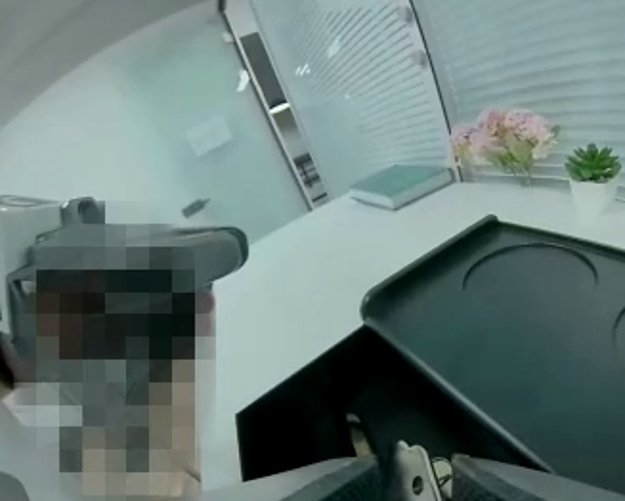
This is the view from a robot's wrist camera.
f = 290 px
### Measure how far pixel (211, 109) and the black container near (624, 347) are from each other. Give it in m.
2.79 m

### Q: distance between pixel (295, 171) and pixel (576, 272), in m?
2.71 m

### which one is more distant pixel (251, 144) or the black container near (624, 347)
pixel (251, 144)

